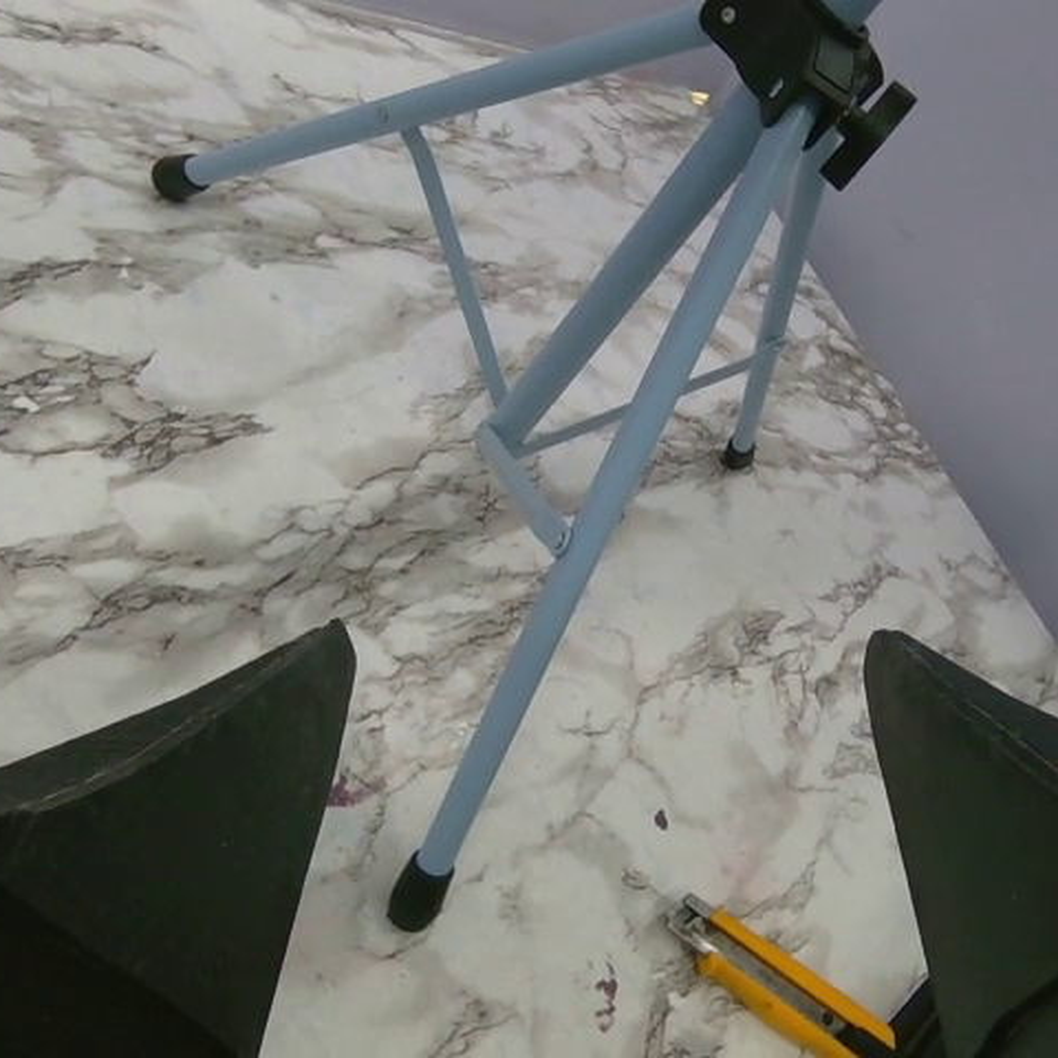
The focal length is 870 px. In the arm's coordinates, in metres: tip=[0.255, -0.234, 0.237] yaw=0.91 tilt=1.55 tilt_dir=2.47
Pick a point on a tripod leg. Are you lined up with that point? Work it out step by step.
Tripod leg: pixel (415, 902)
Spot straight below the gripper: (273, 931)
Offset right in the picture ≈ 0.041 m
Offset up in the picture ≈ 0.012 m
Picture right, in the arm's axes = (cos(yaw), sin(yaw)) = (cos(0.91), sin(0.91)) = (0.614, 0.790)
Picture up, in the arm's axes = (-sin(yaw), cos(yaw)) = (-0.790, 0.614)
Move = offset right × picture right + offset up × picture up = 0.041 × (0.614, 0.790) + 0.012 × (-0.790, 0.614) = (0.016, 0.040) m
Goal = tip + move = (0.255, -0.234) + (0.016, 0.040) = (0.271, -0.194) m
Distance to move = √(0.016² + 0.040²) = 0.043 m
Lined up (within 0.02 m)? 0.043 ≥ 0.02, so no
